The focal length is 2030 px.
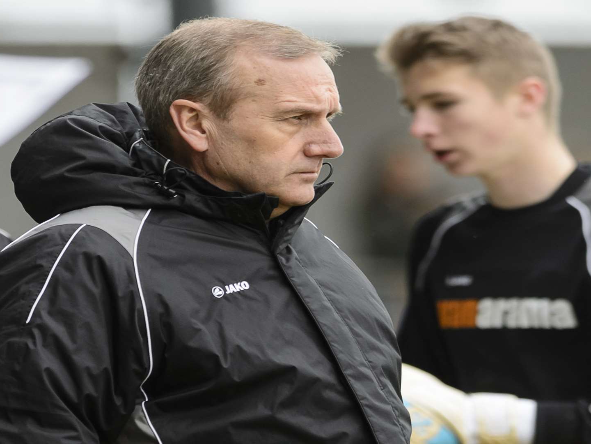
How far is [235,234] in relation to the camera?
4.10 metres

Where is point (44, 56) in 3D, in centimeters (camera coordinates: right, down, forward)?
(-191, -126, 1550)

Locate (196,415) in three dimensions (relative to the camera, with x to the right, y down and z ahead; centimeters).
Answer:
(-18, 35, 366)

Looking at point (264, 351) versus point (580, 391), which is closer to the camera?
point (264, 351)

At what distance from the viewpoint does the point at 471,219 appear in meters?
7.44

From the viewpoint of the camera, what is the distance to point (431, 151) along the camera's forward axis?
7323mm

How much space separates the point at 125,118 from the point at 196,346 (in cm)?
93

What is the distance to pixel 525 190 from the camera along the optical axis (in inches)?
281

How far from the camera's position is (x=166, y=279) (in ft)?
12.3

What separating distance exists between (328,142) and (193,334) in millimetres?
714

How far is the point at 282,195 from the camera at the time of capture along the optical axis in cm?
415

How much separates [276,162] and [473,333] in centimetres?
293

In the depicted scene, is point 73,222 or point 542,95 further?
point 542,95

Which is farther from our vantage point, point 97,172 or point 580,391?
point 580,391

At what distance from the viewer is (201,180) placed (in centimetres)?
406

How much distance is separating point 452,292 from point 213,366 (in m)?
3.58

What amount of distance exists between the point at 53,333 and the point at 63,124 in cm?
62

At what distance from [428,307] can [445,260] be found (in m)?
0.19

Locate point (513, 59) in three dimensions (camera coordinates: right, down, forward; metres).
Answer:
(0.79, -0.59, 7.38)

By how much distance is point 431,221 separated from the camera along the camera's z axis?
7698mm

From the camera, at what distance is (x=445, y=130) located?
7.18 m
